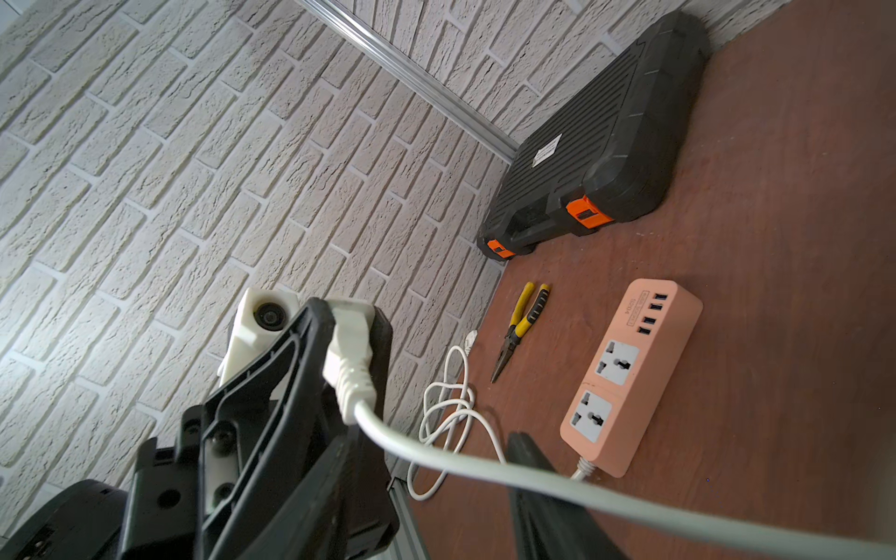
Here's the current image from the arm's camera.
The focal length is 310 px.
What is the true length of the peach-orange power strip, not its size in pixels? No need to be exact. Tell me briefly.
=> It measures roughly 16 cm.
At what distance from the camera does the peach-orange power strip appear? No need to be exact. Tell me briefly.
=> 26 cm.
